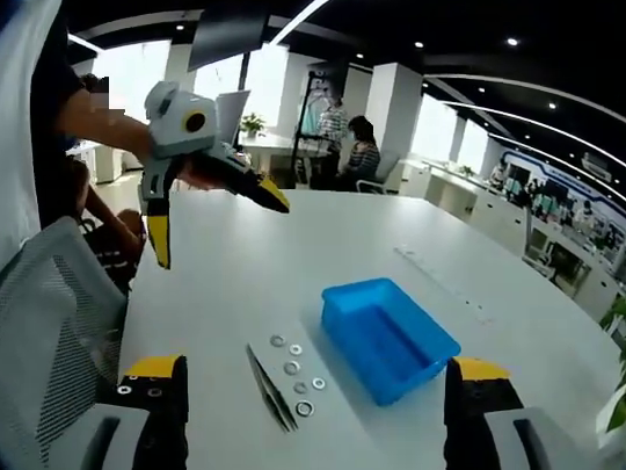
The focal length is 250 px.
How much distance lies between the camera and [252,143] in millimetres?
2391

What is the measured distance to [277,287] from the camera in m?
0.38

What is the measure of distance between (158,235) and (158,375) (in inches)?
6.83

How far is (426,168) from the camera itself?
115.75 inches

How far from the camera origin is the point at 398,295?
0.34m

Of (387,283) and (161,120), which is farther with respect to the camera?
(387,283)

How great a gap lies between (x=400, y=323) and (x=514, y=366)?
0.762 feet

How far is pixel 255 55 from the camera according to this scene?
3.33m

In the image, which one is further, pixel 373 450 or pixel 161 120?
pixel 161 120

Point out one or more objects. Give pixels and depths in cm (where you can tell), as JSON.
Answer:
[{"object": "tweezers", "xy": [273, 390], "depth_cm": 21.8}, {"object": "mesh office chair", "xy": [28, 316]}]

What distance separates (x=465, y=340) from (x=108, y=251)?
1004mm

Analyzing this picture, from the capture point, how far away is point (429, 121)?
14.805 ft

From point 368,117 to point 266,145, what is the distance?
2.71m

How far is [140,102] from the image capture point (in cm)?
301.0

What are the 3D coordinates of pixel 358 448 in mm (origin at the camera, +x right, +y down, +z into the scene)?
(43, 204, 165)

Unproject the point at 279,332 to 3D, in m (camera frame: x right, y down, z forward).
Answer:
(-0.044, 0.126, 0.298)

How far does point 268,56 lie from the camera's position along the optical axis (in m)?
3.43

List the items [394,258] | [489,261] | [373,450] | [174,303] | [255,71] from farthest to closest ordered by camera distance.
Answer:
[255,71] → [489,261] → [394,258] → [174,303] → [373,450]
